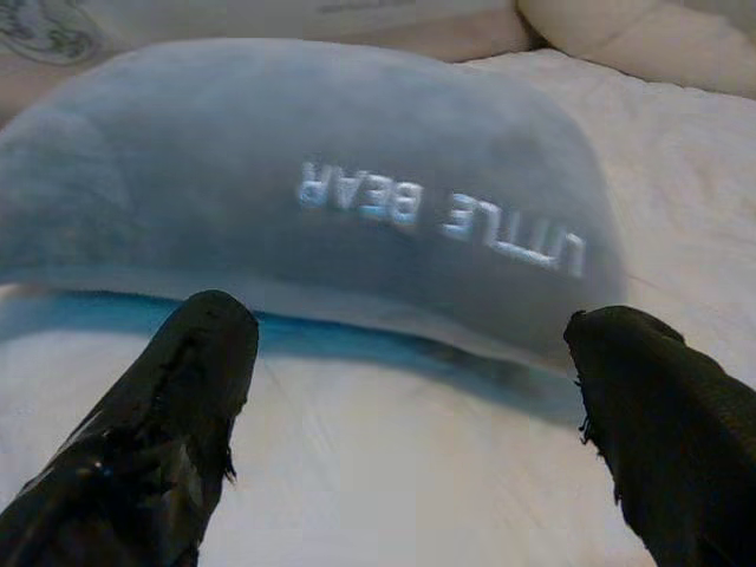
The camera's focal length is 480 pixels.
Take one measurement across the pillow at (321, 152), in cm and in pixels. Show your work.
Physical span ≈ 16.8 cm
Endpoints: (296, 316), (338, 45)
Span in the image = √((338 − 296)² + (316 − 45)²) = 274 px
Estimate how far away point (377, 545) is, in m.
0.22
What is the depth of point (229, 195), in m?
0.24
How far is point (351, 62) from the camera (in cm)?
28.0
